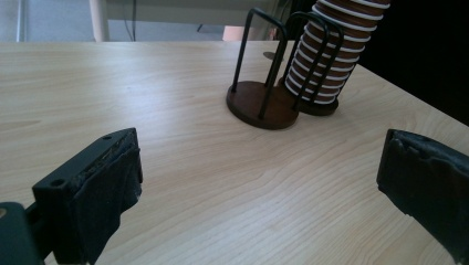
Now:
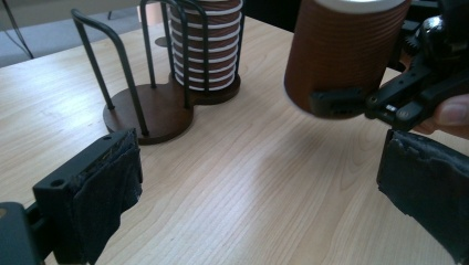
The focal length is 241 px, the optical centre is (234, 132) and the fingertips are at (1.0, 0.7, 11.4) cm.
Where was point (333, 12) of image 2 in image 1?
out of view
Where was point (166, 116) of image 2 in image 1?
[278, 110]
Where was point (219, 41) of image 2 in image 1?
[341, 62]
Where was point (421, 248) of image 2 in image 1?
out of view
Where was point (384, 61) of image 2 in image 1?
out of view
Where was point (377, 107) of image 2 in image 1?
out of view
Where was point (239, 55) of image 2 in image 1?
[345, 81]
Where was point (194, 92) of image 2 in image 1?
[299, 99]
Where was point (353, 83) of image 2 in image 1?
out of view
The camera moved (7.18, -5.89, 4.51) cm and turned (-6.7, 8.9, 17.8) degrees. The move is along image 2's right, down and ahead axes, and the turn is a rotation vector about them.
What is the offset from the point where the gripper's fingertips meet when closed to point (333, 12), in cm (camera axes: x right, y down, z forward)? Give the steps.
In image 1: out of view, so can't triangulate
Estimated depth ≈ 16.4 cm
Right of the camera = (x − centre x) × depth ÷ focal length = (333 − 234) × 16.4 ÷ 241 = 6.7 cm
Down from the camera = (y − centre y) × depth ÷ focal length = (12 − 132) × 16.4 ÷ 241 = -8.2 cm
From the fingertips = (right, down, depth) − fingertips = (6.7, -8.2, 16.4) − (1.0, 0.7, 11.4) = (5.7, -8.9, 5.0) cm
Would the fingertips close on that exact spot? no
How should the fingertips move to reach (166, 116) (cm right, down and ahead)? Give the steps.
In image 1: (278, 110)
Lens distortion: small
Without the rotation = (278, 110) rotated by (6.7, -8.9, -17.8) degrees = (228, 75)
Parallax in x = 228 − 166 = 62 px
Pixels from centre = 228 − 234 = -6 px
Depth = (focal length × move right − pixels from centre × move ahead) ÷ parallax = (241 × 7.18 − (-6) × 4.51) ÷ 62 = (1730.38 − (-27.06)) ÷ 62 = 1757.44 ÷ 62 = 28.3 cm
Right of the camera = (x − centre x) × depth ÷ focal length = (166 − 234) × 28.3 ÷ 241 = -8.0 cm
Down from the camera = (y − centre y) × depth ÷ focal length = (116 − 132) × 28.3 ÷ 241 = -1.9 cm
From the fingertips = (right, down, depth) − fingertips = (-8.0, -1.9, 28.3) − (1.0, 0.7, 11.4) = (-9.0, -2.6, 16.9) cm
Would the fingertips close on that exact spot? no
